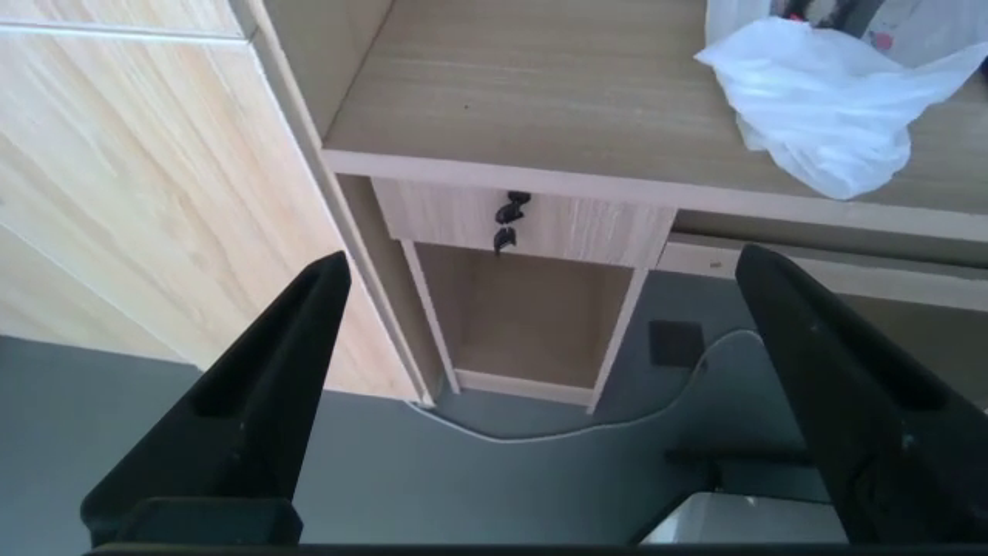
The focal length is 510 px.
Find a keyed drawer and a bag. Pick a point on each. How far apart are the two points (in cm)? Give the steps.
Keyed drawer: at (575, 229), depth ≈ 48.8 cm
Bag: at (825, 99), depth ≈ 34.8 cm
Offset across the image ≈ 17.0 cm
Depth offset = 48.8 − 34.8 = 14.0 cm
Straight-line distance = √(offset across the image² + depth offset²) = √(17.0² + 14.0²) = 22.0 cm
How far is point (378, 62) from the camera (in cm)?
49.4
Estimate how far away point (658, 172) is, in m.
0.408
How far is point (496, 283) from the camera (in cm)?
100.9
